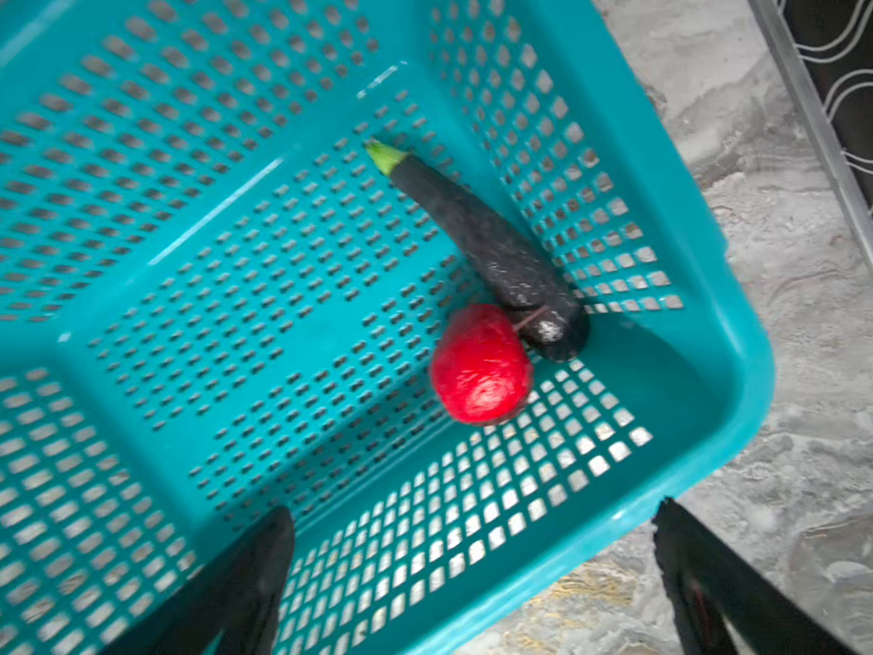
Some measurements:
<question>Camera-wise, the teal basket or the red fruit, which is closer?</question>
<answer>The red fruit.</answer>
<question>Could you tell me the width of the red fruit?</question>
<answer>About 4.9 centimeters.</answer>
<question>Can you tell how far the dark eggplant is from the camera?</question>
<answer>About 19.8 centimeters.</answer>
